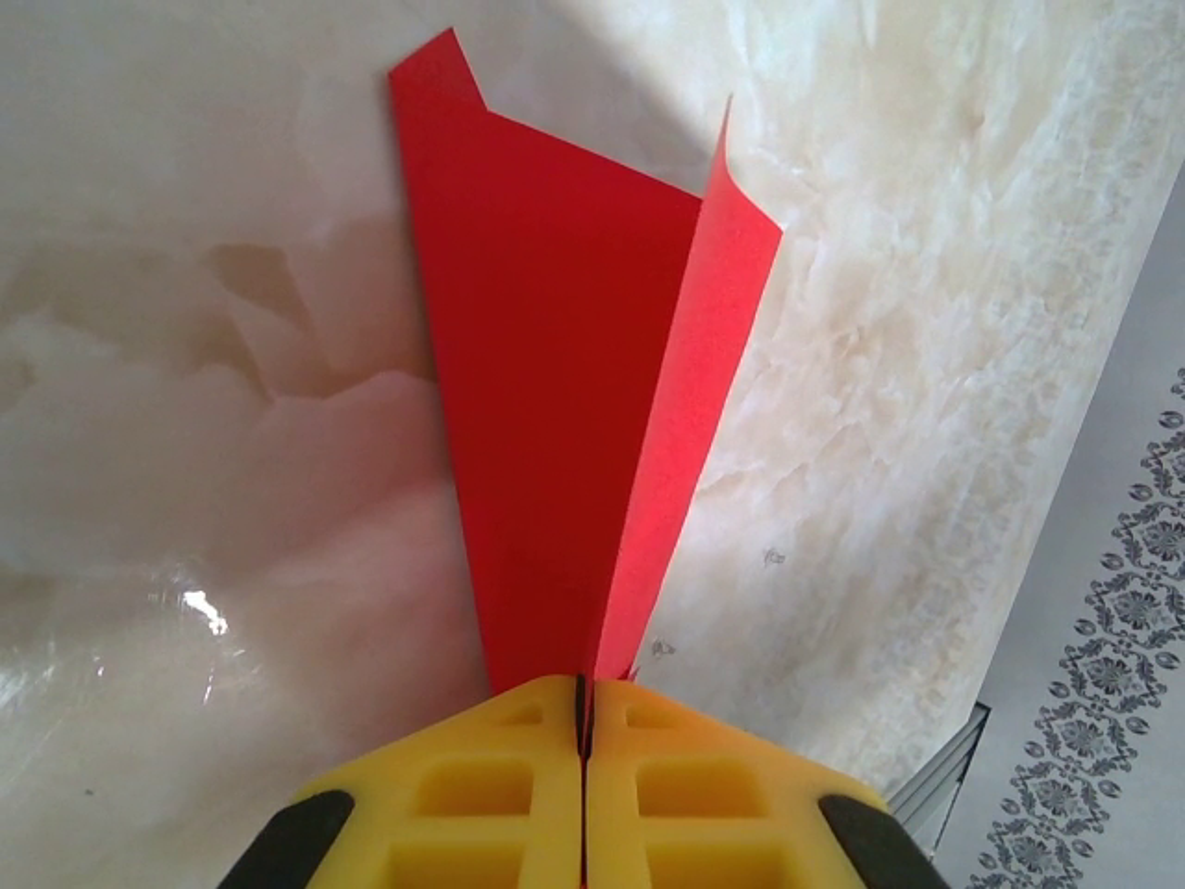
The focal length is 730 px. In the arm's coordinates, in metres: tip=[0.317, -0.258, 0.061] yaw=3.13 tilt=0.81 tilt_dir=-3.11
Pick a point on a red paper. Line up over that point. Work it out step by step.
Red paper: pixel (595, 291)
Going straight down, the gripper lands at: (386, 574)
Offset right in the image ≈ 0.035 m
Offset up in the image ≈ 0.044 m
Image right, in the arm's axes = (cos(yaw), sin(yaw)) = (cos(3.13), sin(3.13)) = (-1.000, 0.012)
Image up, in the arm's axes = (-sin(yaw), cos(yaw)) = (-0.012, -1.000)
Move = offset right · image right + offset up · image up = 0.035 · (-1.000, 0.012) + 0.044 · (-0.012, -1.000) = (-0.036, -0.044) m
New position = tip + move = (0.317, -0.258) + (-0.036, -0.044) = (0.281, -0.302) m
Length of the move = √((-0.036)² + (-0.044)²) = 0.057 m
Lined up before moving (within 0.02 m)? 0.057 ≥ 0.02, so no
